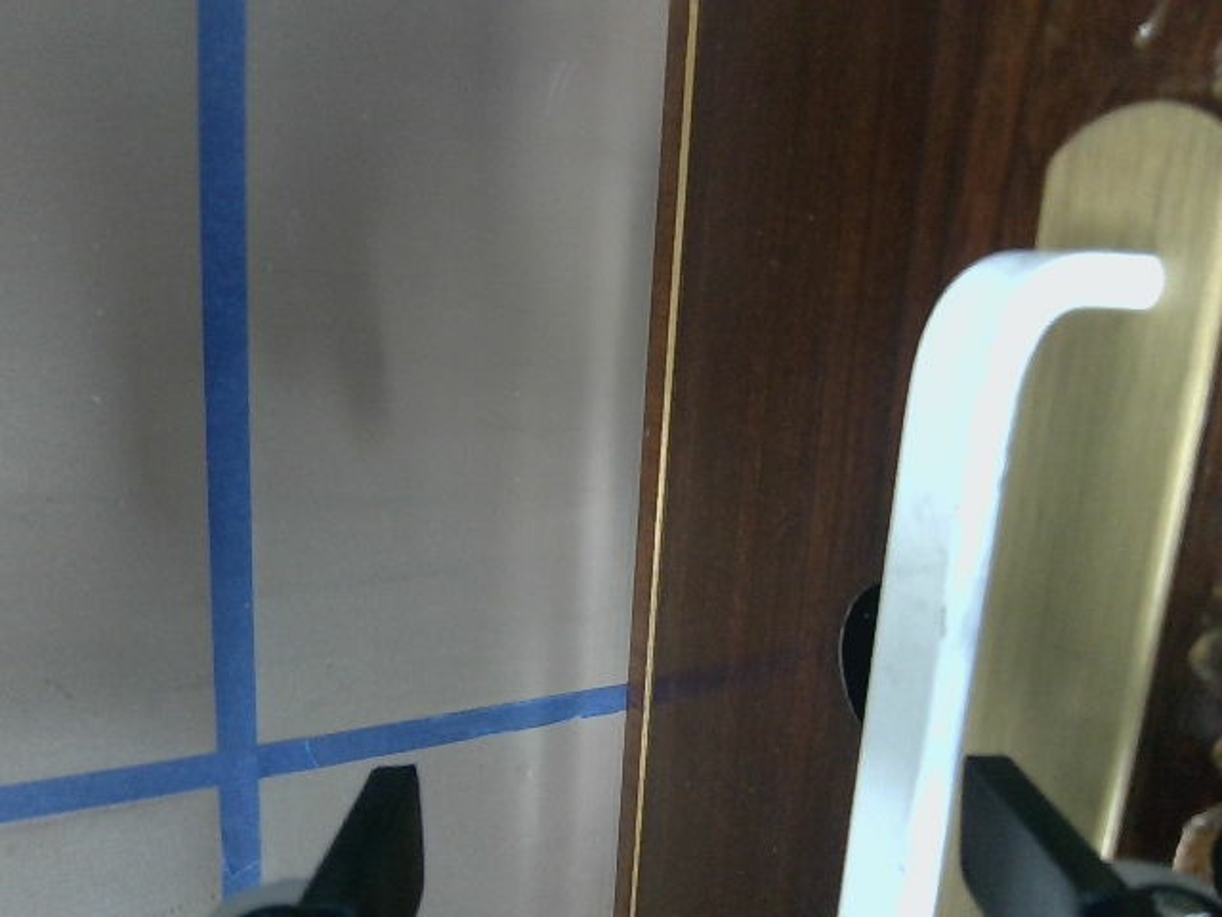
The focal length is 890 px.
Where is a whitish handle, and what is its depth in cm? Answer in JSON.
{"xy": [925, 572], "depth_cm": 12.1}
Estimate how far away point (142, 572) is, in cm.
21.8
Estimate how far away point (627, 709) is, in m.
0.295
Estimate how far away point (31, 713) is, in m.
0.213
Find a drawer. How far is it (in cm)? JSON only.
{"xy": [764, 383], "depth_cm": 21.8}
